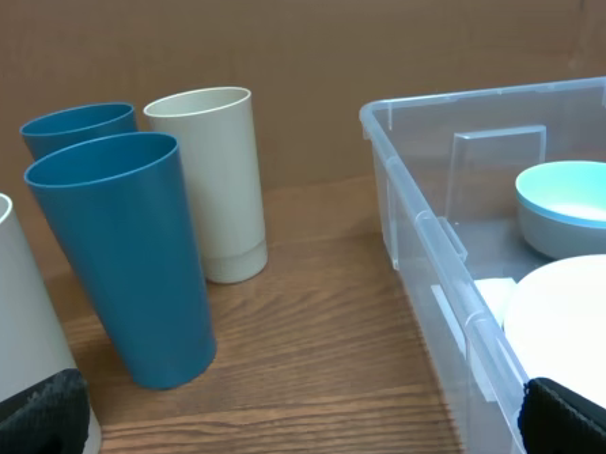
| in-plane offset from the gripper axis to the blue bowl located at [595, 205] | right: 273 mm, down: 85 mm |
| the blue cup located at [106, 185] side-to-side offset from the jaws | left: 105 mm |
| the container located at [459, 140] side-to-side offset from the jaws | right: 149 mm |
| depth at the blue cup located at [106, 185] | 231 mm |
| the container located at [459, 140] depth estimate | 434 mm |
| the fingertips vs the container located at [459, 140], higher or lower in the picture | lower |
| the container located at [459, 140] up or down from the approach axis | down |
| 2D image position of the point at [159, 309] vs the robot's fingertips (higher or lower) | higher |
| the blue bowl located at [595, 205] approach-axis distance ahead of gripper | 317 mm |
